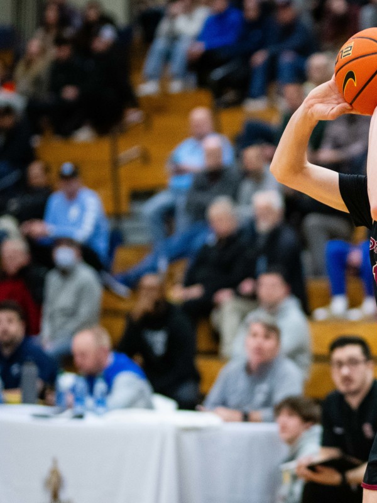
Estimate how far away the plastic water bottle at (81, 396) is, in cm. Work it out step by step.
Edges: (79, 376), (81, 412)
True size across the view ≈ 26.9 cm
Size in pixels = √((81 − 79)² + (412 − 376)²) = 36 px
Focal length ≈ 1700 px
Distance = focal length × true size / size in pixels = 1700 × 26.9 / 36 = 1270.3 cm
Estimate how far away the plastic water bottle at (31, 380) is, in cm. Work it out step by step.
Edges: (30, 361), (30, 404)
True size across the view ≈ 32.8 cm
Size in pixels = 404 − 361 = 43 px
Distance = focal length × true size / size in pixels = 1700 × 32.8 / 43 = 1296.7 cm
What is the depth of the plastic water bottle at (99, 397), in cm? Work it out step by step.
Edges: (101, 376), (98, 413)
True size across the view ≈ 27.7 cm
Size in pixels = √((101 − 98)² + (413 − 376)²) = 37 px
Distance = focal length × true size / size in pixels = 1700 × 27.7 / 37 = 1272.7 cm
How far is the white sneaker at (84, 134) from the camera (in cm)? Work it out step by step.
Edges: (70, 136), (97, 136)
True size across the view ≈ 40.5 cm
Size in pixels = 97 − 70 = 27 px
Distance = focal length × true size / size in pixels = 1700 × 40.5 / 27 = 2550.0 cm
